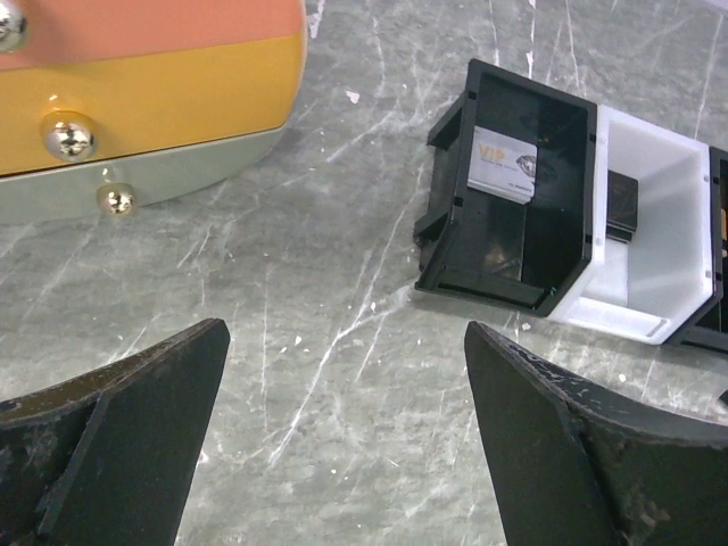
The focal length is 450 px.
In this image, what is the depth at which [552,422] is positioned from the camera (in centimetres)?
8.3

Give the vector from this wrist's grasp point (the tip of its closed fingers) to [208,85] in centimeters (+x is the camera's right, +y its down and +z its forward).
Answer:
(-7.5, -10.9, 6.1)

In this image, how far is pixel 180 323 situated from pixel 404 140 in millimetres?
247

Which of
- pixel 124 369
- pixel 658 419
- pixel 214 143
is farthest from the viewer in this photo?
pixel 214 143

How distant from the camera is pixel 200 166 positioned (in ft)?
0.935

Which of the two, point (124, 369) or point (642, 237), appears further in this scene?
point (642, 237)

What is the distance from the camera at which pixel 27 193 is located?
24.9 cm

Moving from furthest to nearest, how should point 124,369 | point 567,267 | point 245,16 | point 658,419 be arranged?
point 567,267 > point 245,16 > point 124,369 > point 658,419

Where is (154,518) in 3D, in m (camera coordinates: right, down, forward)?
(-0.046, 0.054, 0.098)

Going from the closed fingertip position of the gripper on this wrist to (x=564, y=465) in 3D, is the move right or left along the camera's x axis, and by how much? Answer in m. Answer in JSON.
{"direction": "right", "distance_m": 0.034}

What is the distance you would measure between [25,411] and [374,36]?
0.432m

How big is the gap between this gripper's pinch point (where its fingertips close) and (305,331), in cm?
20.7

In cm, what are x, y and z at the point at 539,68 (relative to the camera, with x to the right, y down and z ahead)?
(18.7, -21.9, 46.6)

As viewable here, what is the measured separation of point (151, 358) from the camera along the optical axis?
10.2 cm

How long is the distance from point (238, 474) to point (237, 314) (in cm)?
11.6

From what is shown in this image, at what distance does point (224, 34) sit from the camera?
0.605 feet

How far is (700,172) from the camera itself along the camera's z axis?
39.1 centimetres

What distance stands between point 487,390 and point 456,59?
40.4cm

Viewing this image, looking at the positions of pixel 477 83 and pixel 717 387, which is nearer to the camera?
pixel 477 83

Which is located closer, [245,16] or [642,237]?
[245,16]

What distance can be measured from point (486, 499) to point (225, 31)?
372mm

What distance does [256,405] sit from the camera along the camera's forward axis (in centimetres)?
33.0

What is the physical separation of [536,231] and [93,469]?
1.294ft

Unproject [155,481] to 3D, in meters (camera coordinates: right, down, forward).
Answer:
(-0.046, 0.046, 0.099)

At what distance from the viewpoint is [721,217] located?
1.309 feet

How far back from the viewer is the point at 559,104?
368 millimetres

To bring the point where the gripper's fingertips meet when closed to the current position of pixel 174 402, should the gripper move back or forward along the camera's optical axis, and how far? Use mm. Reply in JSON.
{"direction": "back", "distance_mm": 41}
